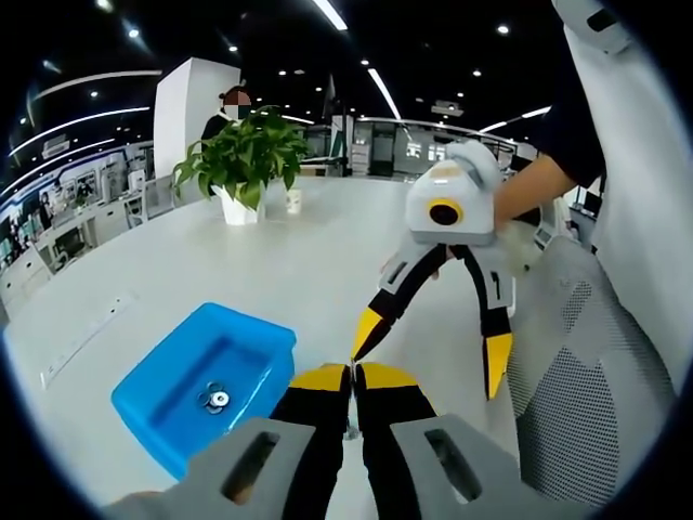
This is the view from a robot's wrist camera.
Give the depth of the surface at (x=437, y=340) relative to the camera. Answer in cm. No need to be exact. 26 cm
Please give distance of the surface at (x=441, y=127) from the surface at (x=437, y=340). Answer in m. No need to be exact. 5.79 m
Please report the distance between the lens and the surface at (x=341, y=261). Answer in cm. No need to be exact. 44 cm
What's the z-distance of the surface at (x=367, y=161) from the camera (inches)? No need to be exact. 205 in
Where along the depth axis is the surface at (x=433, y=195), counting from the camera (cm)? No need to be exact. 16 cm
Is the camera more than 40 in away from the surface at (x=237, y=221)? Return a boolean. false
